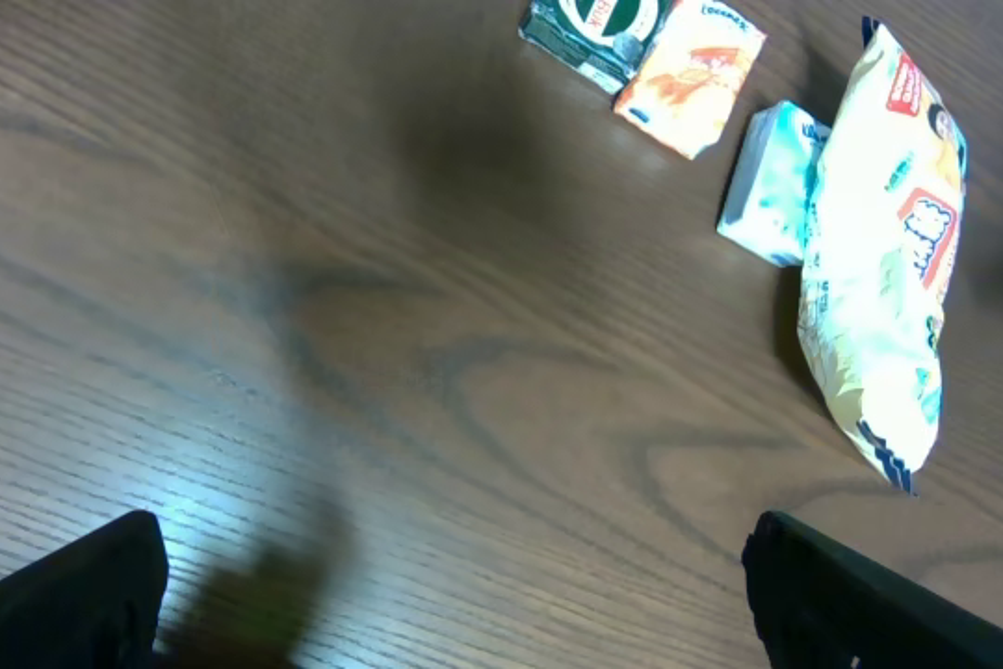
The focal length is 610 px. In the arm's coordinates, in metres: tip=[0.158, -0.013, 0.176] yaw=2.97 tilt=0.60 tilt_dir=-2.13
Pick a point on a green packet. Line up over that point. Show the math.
Green packet: at (591, 30)
Spot straight below the gripper: (345, 446)
Error right in the image ≈ 0.110 m
Error up in the image ≈ 0.200 m
Image right, in the arm's axes = (cos(yaw), sin(yaw)) = (cos(2.97), sin(2.97)) = (-0.985, 0.171)
Image up, in the arm's axes = (-sin(yaw), cos(yaw)) = (-0.171, -0.985)
Move = error right * image right + error up * image up = 0.110 * (-0.985, 0.171) + 0.200 * (-0.171, -0.985) = (-0.143, -0.178) m
New position = tip + move = (0.158, -0.013) + (-0.143, -0.178) = (0.015, -0.191) m
Distance to move = sqrt((-0.143)^2 + (-0.178)^2) = 0.228 m
Already lined up (within 0.02 m)? 0.228 >= 0.02, so no
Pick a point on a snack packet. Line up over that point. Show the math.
Snack packet: at (888, 194)
Spot straight below the gripper: (345, 446)
Error right in the image ≈ 0.267 m
Error up in the image ≈ 0.127 m
Image right, in the arm's axes = (cos(yaw), sin(yaw)) = (cos(2.97), sin(2.97)) = (-0.985, 0.171)
Image up, in the arm's axes = (-sin(yaw), cos(yaw)) = (-0.171, -0.985)
Move = error right * image right + error up * image up = 0.267 * (-0.985, 0.171) + 0.127 * (-0.171, -0.985) = (-0.285, -0.079) m
New position = tip + move = (0.158, -0.013) + (-0.285, -0.079) = (-0.127, -0.092) m
Distance to move = sqrt((-0.285)^2 + (-0.079)^2) = 0.296 m
Already lined up (within 0.02 m)? 0.296 >= 0.02, so no
